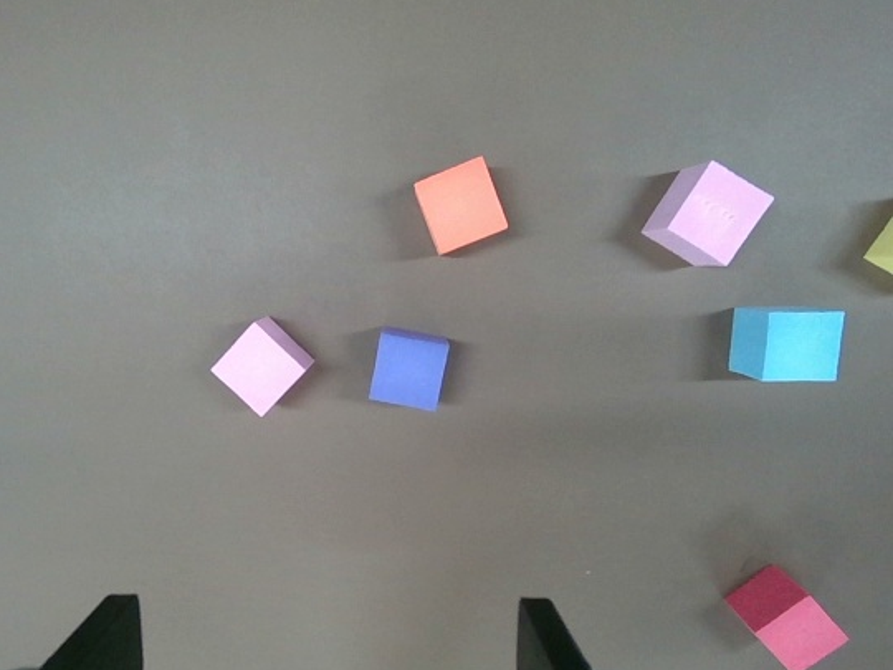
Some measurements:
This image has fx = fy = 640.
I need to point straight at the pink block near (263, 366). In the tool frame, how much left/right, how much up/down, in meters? 0.083 left, then 0.050 up
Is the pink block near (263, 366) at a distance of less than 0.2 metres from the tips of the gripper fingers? no
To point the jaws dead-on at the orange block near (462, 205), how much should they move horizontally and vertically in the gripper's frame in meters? 0.086 right, then 0.183 up
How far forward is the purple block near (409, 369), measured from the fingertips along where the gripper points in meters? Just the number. 0.398
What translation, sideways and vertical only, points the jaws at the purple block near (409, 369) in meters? 0.044 right, then 0.047 up
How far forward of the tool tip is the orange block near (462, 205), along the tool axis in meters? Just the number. 0.379
